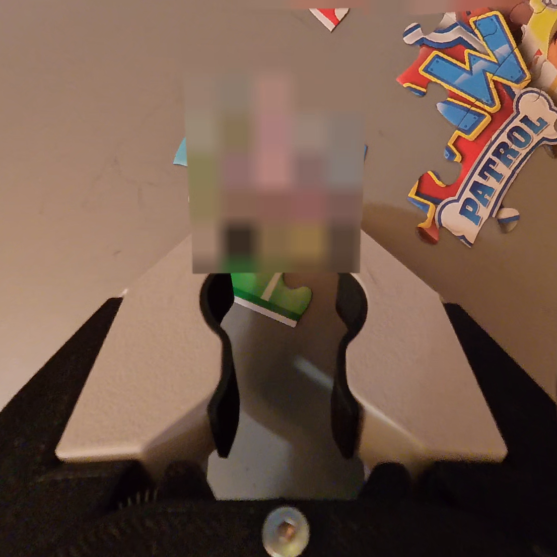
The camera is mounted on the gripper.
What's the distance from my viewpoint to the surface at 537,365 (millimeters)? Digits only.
156
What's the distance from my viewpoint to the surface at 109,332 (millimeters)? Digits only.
87
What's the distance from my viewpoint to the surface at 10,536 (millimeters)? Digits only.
56
